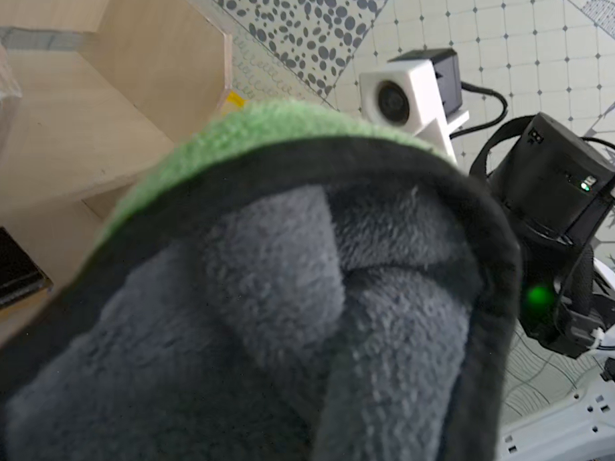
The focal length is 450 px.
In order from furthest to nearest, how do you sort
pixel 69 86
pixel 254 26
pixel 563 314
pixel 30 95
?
pixel 254 26
pixel 69 86
pixel 30 95
pixel 563 314

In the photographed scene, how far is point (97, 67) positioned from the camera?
1.526 feet

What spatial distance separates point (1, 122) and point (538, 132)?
11.64 inches

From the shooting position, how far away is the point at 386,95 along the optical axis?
0.703ft

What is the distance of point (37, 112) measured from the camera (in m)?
0.384

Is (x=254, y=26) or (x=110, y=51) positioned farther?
(x=254, y=26)

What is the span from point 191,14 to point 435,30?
0.406 m

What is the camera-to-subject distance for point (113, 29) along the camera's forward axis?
1.451 feet

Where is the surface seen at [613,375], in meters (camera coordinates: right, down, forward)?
(0.336, 0.150, 0.460)

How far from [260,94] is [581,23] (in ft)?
1.767

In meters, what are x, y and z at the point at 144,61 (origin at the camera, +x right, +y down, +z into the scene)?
(-0.148, -0.151, 0.443)

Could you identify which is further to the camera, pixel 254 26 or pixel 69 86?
pixel 254 26

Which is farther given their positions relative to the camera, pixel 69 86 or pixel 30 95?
pixel 69 86

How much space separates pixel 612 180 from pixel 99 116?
1.348ft

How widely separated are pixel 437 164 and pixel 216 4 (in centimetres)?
84.3

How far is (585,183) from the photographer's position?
246mm

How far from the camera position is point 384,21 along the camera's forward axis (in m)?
0.686

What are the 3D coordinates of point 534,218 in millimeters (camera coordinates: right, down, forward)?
(145, -7, 269)

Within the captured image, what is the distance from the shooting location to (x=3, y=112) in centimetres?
25.5

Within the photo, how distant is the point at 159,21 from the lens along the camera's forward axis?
424 mm

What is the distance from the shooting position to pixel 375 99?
21.9 cm

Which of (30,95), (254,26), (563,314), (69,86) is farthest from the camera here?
(254,26)

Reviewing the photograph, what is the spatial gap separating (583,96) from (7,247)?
704 millimetres
